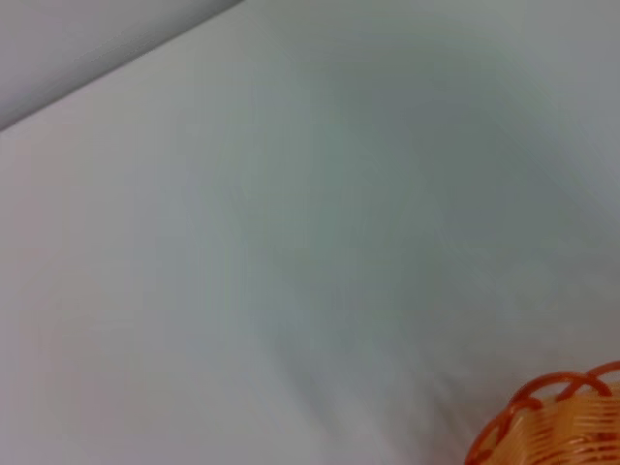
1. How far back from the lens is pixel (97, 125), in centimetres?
30.6 centimetres
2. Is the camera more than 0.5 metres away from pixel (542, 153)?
no
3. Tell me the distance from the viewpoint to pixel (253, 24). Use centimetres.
33.3 centimetres
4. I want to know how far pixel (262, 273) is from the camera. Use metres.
0.278 metres
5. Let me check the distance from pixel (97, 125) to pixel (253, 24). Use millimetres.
103 millimetres
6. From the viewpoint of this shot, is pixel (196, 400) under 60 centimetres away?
yes
